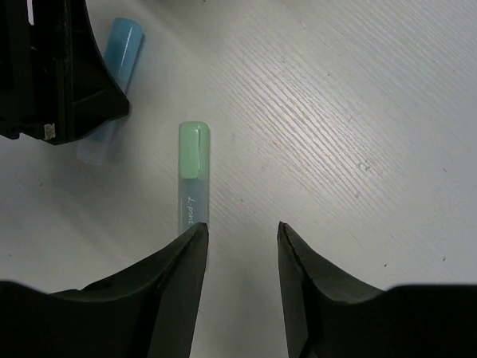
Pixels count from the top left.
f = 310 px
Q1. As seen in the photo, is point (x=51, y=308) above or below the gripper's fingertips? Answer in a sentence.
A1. Point (x=51, y=308) appears below the gripper's fingertips in the photo.

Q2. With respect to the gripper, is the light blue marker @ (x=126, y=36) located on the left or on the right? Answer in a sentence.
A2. Pretty sure it's left.

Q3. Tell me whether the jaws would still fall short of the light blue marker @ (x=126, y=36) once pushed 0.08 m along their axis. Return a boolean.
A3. True

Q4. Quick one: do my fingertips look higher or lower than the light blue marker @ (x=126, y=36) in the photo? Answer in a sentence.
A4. In the photo, the fingertips appear lower than the light blue marker @ (x=126, y=36).

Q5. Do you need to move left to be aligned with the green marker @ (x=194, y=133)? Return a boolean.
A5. True

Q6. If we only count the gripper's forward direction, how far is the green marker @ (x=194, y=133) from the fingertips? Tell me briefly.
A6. Estimated 0.107 m.

